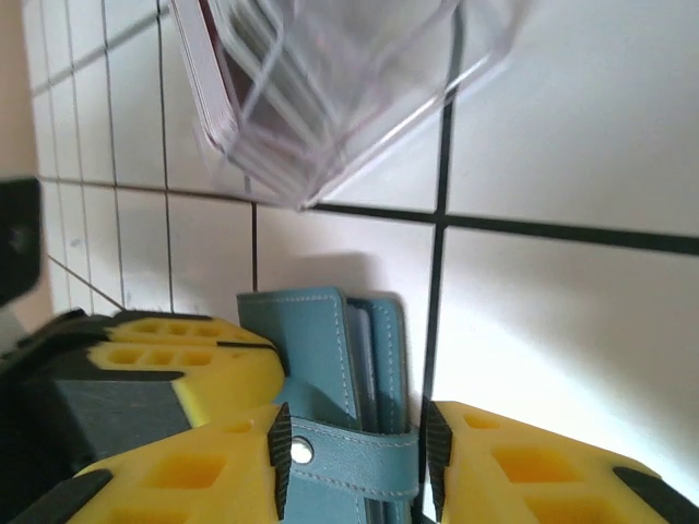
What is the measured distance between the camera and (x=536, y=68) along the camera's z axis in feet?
0.334

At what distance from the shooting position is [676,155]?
85 millimetres

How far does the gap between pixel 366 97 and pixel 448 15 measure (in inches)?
1.31

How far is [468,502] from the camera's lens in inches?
2.60

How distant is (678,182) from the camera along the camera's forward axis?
0.085m

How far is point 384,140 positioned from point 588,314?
0.077 m

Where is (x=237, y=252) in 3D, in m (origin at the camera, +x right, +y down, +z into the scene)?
(-0.055, -0.007, 0.212)

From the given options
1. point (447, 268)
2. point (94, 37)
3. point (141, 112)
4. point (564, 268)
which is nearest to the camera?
point (564, 268)

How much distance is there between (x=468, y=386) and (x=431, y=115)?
3.13 inches

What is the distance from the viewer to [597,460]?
64 millimetres

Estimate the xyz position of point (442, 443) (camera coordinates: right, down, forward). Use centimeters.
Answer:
(1.8, 3.4, 8.2)

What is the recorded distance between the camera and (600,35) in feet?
0.302

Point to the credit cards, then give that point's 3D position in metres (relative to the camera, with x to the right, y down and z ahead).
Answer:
[218,75], at (-0.031, -0.045, 0.102)

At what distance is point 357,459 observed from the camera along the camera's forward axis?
0.137 m

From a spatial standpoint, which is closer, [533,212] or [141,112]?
[533,212]

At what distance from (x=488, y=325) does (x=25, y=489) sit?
14.7 cm

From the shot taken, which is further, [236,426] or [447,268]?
[447,268]

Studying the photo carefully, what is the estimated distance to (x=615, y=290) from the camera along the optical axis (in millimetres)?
95
